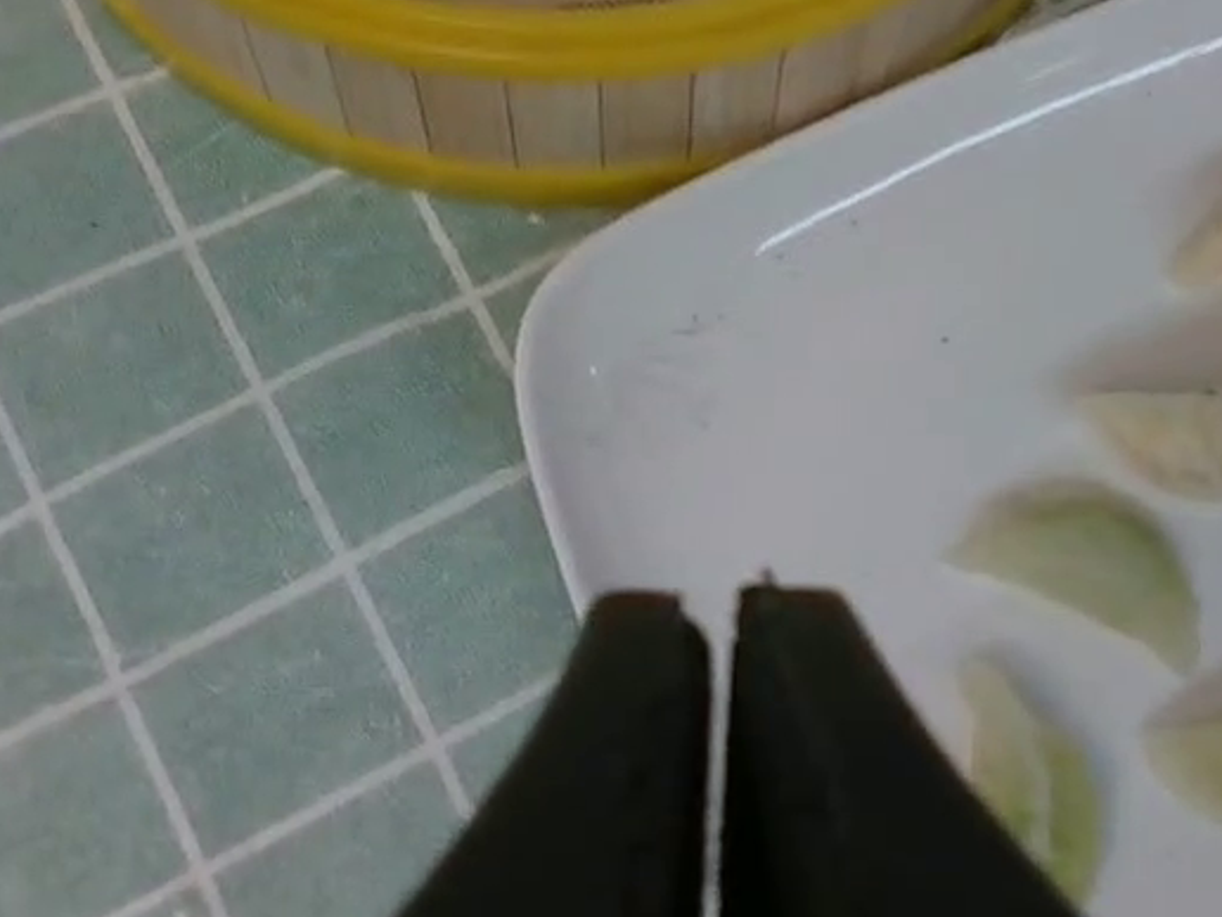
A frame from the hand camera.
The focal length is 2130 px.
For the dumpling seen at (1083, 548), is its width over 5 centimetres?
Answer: no
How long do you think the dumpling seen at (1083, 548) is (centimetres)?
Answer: It's 4 centimetres long.
